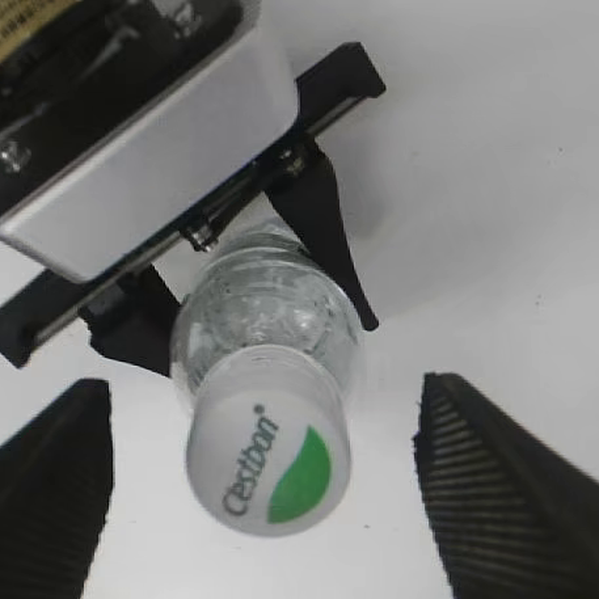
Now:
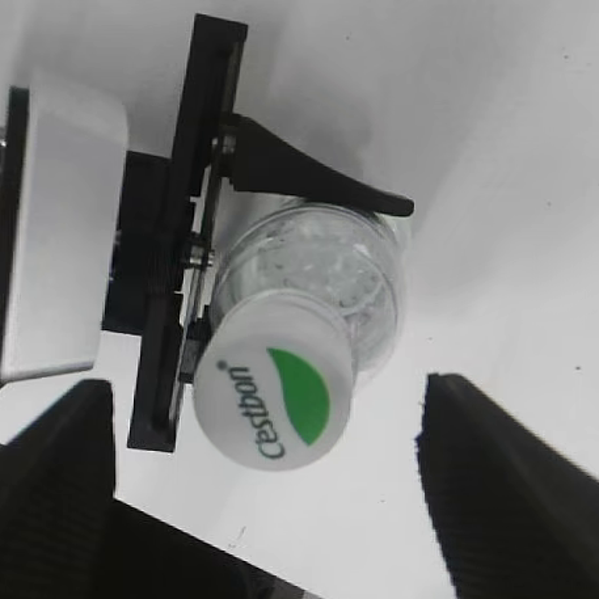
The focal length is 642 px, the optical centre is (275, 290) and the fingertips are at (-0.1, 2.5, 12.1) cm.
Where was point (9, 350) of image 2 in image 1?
[25, 216]
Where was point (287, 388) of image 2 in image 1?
[296, 464]
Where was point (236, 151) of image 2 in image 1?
[298, 179]
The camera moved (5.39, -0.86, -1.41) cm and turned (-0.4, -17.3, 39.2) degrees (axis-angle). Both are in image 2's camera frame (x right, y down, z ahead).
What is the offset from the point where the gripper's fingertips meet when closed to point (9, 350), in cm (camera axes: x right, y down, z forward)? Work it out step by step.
Match in image 1: (25, 216)
Lens distortion: small
Without the rotation = (25, 216) rotated by (0.4, 17.3, -39.2) degrees = (224, 318)
Parallax in x = 224 - 9 = 215 px
Pixels from centre = 224 - 275 = -51 px
Depth = (focal length × move right - pixels from centre × move ahead) / parallax = (642 × 5.39 - (-51) × (-1.41)) / 215 = (3460.38 - 71.91) / 215 = 3388.47 / 215 = 15.8 cm
Right of the camera = (x - centre x) × depth / focal length = (9 - 275) × 15.8 / 642 = -6.5 cm
Down from the camera = (y - centre y) × depth / focal length = (350 - 290) × 15.8 / 642 = 1.5 cm
Offset = (right, down, depth) - fingertips = (-6.5, 1.5, 15.8) - (-0.1, 2.5, 12.1) = (-6.4, -1.0, 3.7) cm
Between the fingers? no
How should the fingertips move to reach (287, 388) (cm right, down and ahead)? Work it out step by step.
Match in image 1: (296, 464)
Lens distortion: small
Without the rotation = (296, 464) rotated by (0.4, 17.3, -39.2) degrees = (599, 349)
Parallax in x = 599 - 287 = 312 px
Pixels from centre = 599 - 275 = 324 px
Depth = (focal length × move right - pixels from centre × move ahead) / parallax = (642 × 5.39 - 324 × (-1.41)) / 312 = (3460.38 - (-456.84)) / 312 = 3917.22 / 312 = 12.6 cm
Right of the camera = (x - centre x) × depth / focal length = (287 - 275) × 12.6 / 642 = 0.2 cm
Down from the camera = (y - centre y) × depth / focal length = (388 - 290) × 12.6 / 642 = 1.9 cm
Offset = (right, down, depth) - fingertips = (0.2, 1.9, 12.6) - (-0.1, 2.5, 12.1) = (0.3, -0.6, 0.5) cm
Between the fingers? maybe
